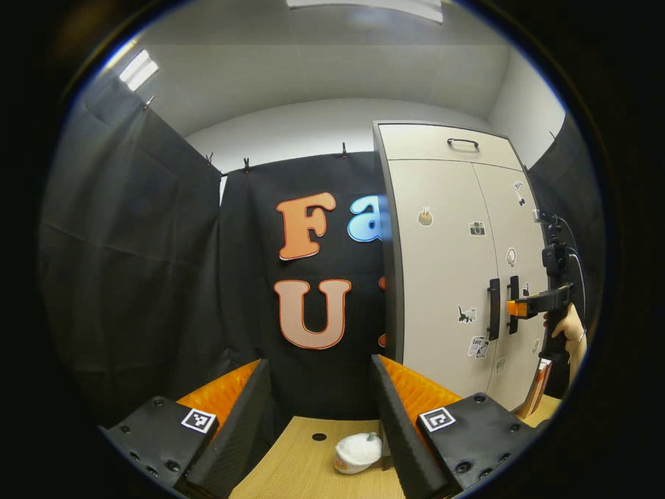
Query: Estimate how far from the lens the spot at (196, 400) is. Use millimetres. No need to be exact.
Result: 81 millimetres
Query: From the spot at (227, 243), how far is the spot at (317, 119) (millimetres)? No need to be exact.
Result: 1771 millimetres
Query: Depth of the spot at (312, 124) minus depth of the spot at (227, 243) (millimetres)? No need to be exact.
Result: 921 millimetres
Query: I'd like to know how much farther the spot at (317, 119) is than the spot at (182, 322) from where the camera is. Use millimetres. No need to be exact.
Result: 1263 millimetres
